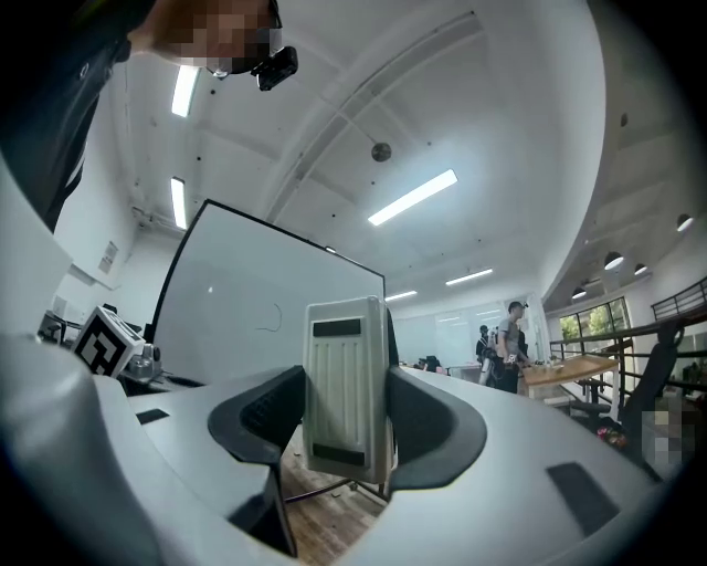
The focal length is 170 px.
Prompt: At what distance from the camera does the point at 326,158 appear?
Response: 1953 mm

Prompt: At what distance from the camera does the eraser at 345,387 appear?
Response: 83 mm

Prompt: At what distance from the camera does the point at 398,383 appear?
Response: 76 mm

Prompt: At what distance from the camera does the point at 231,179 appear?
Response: 1996 mm

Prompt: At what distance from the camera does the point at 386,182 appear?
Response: 2304 mm

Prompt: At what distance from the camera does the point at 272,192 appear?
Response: 2338 mm

